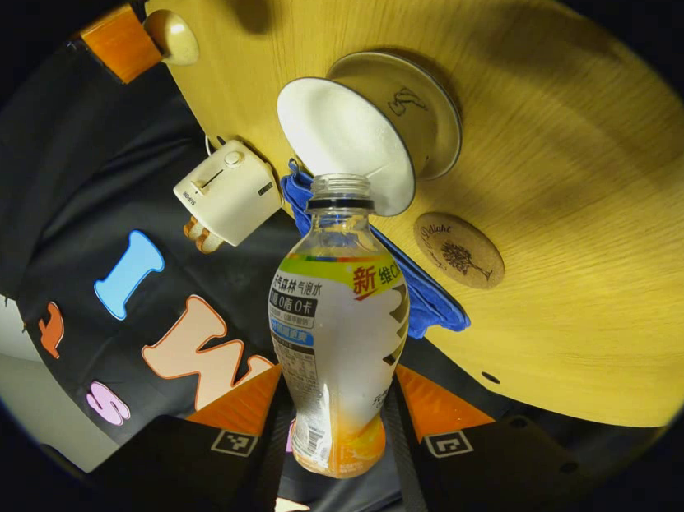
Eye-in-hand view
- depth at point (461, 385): 24 inches
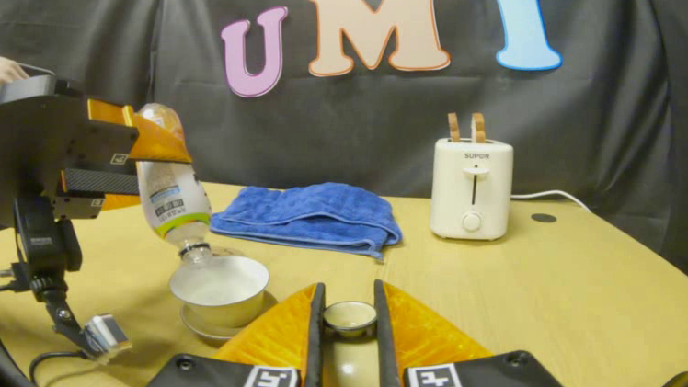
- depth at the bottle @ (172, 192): 9 inches
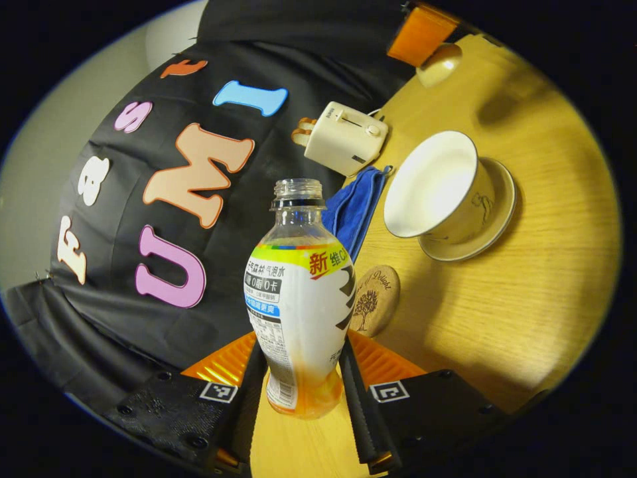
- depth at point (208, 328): 23 inches
